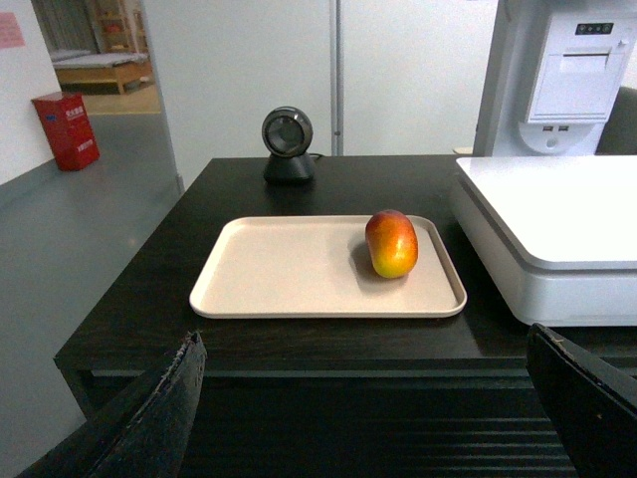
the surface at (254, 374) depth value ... 37.4 cm
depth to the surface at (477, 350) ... 37.9 cm
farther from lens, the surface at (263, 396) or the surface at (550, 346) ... The surface at (263, 396)
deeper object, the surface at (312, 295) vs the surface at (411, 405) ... The surface at (312, 295)
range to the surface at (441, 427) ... 40.3 cm
